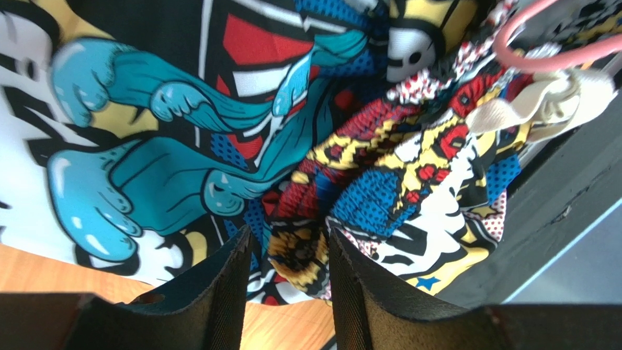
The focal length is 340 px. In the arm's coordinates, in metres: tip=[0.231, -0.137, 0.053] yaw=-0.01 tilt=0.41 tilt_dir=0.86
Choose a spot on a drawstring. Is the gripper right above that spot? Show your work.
Drawstring: pixel (569, 94)
Going straight down, the gripper lands at: (285, 223)
Offset right in the picture ~ 0.129 m
Offset up in the picture ~ 0.053 m
Picture right, in the arm's axes = (cos(yaw), sin(yaw)) = (cos(-0.01), sin(-0.01)) = (1.000, -0.010)
Picture up, in the arm's axes = (-sin(yaw), cos(yaw)) = (0.010, 1.000)
Move = offset right * picture right + offset up * picture up = 0.129 * (1.000, -0.010) + 0.053 * (0.010, 1.000) = (0.130, 0.052) m
Target = tip + move = (0.231, -0.137) + (0.130, 0.052) = (0.361, -0.085) m
Distance to move = sqrt(0.130**2 + 0.052**2) = 0.140 m
Lined up (within 0.02 m)? 0.140 >= 0.02, so no
